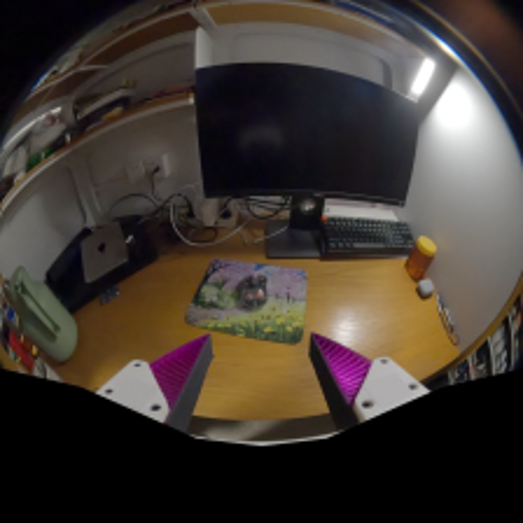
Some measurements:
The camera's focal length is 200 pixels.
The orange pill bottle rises 4.5 inches from the tabletop.
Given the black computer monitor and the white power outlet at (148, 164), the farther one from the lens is the white power outlet.
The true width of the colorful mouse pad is 10.2 inches.
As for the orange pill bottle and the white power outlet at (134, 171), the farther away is the white power outlet.
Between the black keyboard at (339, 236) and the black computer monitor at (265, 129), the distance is 14.1 inches.
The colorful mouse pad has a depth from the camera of 18.4 inches.
